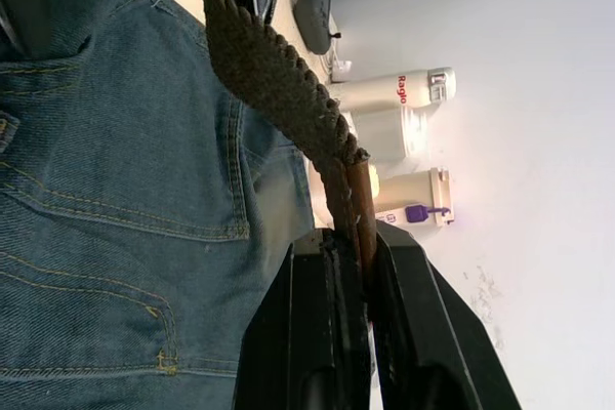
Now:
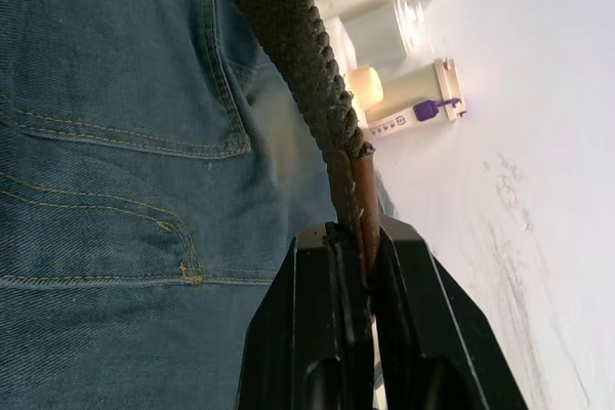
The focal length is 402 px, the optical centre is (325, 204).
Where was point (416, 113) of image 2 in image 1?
[407, 214]
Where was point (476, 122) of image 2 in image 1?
[461, 232]
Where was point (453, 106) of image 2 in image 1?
[442, 214]
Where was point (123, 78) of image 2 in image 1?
[147, 160]
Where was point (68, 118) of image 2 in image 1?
[88, 197]
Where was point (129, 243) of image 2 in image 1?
[115, 329]
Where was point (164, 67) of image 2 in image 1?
[185, 150]
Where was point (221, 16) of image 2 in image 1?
[246, 106]
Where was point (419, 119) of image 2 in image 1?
[409, 220]
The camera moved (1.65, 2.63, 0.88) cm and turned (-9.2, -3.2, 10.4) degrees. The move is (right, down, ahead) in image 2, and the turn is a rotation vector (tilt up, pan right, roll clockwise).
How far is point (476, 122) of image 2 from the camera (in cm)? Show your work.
Match in image 1: (461, 232)
Lens distortion: small
Corrected for the turn = (461, 232) rotated by (9.2, 3.2, -10.4) degrees = (484, 140)
Shift in y = 140 - 122 = 18 px
Pixels from centre = 140 - 204 = -64 px
Depth = (focal length * move down - pixels from centre * move ahead) / shift = (402 * 2.63 - (-64) * 0.88) / 18 = (1057.26 - (-56.32)) / 18 = 1113.58 / 18 = 61.9 cm
